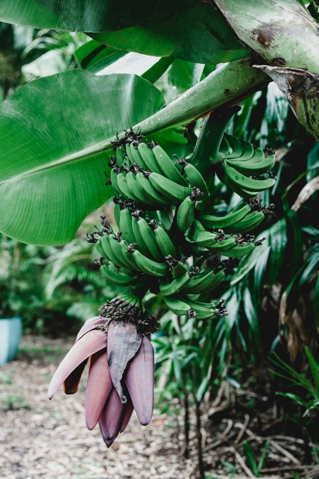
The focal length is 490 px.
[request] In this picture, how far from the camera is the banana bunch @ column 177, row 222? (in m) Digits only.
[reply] 0.990
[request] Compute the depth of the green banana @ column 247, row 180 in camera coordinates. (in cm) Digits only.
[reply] 105.3
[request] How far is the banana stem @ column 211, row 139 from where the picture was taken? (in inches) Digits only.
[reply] 40.2
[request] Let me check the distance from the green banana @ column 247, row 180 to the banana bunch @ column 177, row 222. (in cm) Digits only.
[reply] 19.1
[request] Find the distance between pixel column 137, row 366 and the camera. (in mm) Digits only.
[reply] 915
